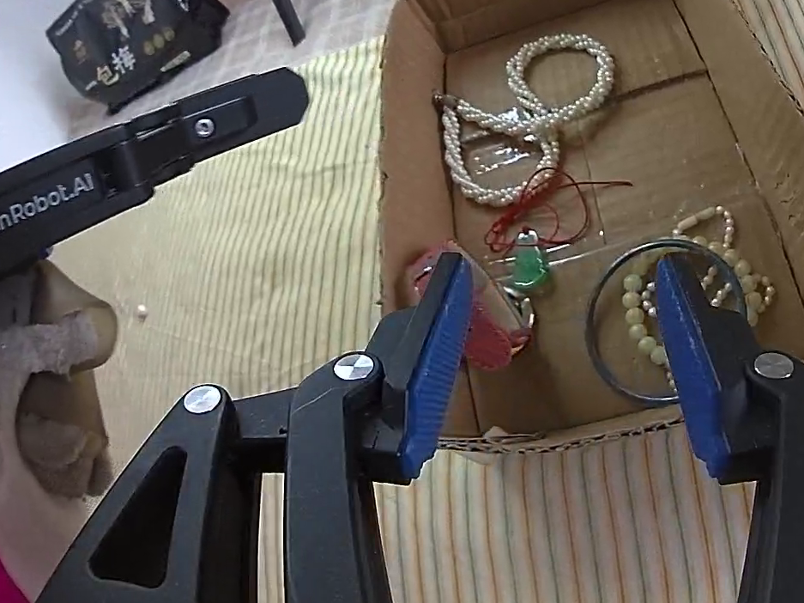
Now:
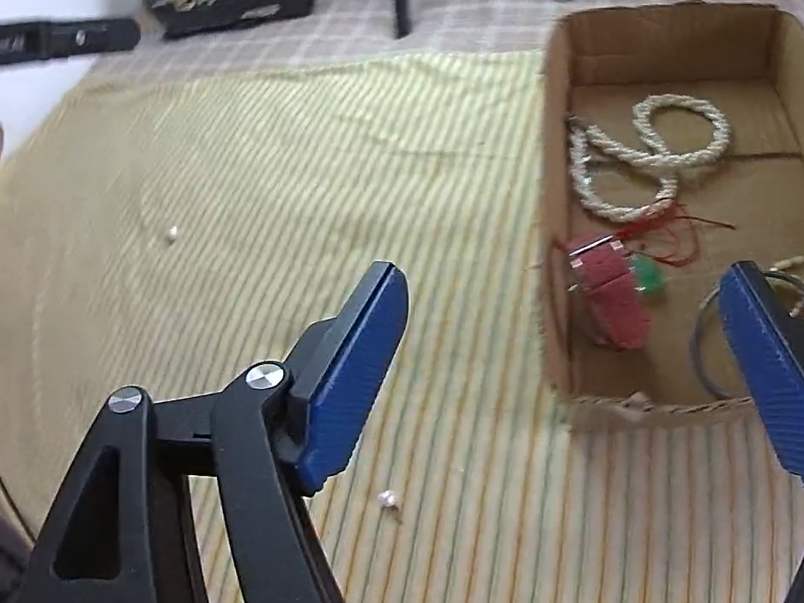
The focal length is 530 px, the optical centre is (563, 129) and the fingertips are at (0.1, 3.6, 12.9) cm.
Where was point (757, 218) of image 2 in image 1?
[656, 166]
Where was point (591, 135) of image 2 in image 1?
[462, 111]
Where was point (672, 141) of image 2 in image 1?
[551, 93]
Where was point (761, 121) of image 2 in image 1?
[653, 42]
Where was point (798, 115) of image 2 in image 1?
[694, 25]
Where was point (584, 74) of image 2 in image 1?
[453, 39]
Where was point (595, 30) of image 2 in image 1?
out of view
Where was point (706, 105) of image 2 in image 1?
[586, 40]
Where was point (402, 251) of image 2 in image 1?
[311, 283]
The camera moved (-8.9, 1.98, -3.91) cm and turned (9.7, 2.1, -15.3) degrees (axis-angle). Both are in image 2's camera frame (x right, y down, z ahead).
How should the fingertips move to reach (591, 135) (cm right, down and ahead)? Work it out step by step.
Match in image 1: (462, 111)
Lens distortion: small
With the camera's turn undone = (462, 111) rotated by (-9.7, -2.1, 15.3) degrees = (438, 171)
Disparity in x = 438 - 591 = -153 px
Pixels from centre = 438 - 563 = -125 px
Depth = (focal length * move right - pixels from centre * move ahead) / disparity = (530 * (-8.9) - (-125) * (-3.91)) / (-153) = (-4717 - 488.75) / (-153) = -5205.75 / (-153) = 34.0 cm
Right of the camera = (x - centre x) * depth / focal length = (591 - 563) * 34.0 / 530 = 1.8 cm
Down from the camera = (y - centre y) * depth / focal length = (135 - 129) * 34.0 / 530 = 0.4 cm
From the fingertips = (right, down, depth) - fingertips = (1.8, 0.4, 34.0) - (0.1, 3.6, 12.9) = (1.7, -3.2, 21.1) cm
Between the fingers? no
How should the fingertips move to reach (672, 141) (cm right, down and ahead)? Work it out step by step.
Match in image 1: (551, 93)
Lens distortion: small
With the camera's turn undone = (551, 93) rotated by (-9.7, -2.1, 15.3) degrees = (530, 177)
Disparity in x = 530 - 672 = -142 px
Pixels from centre = 530 - 563 = -33 px
Depth = (focal length * move right - pixels from centre * move ahead) / disparity = (530 * (-8.9) - (-33) * (-3.91)) / (-142) = (-4717 - 129.03) / (-142) = -4846.03 / (-142) = 34.1 cm
Right of the camera = (x - centre x) * depth / focal length = (672 - 563) * 34.1 / 530 = 7.0 cm
Down from the camera = (y - centre y) * depth / focal length = (141 - 129) * 34.1 / 530 = 0.8 cm
From the fingertips = (right, down, depth) - fingertips = (7.0, 0.8, 34.1) - (0.1, 3.6, 12.9) = (6.9, -2.8, 21.2) cm
Between the fingers? no
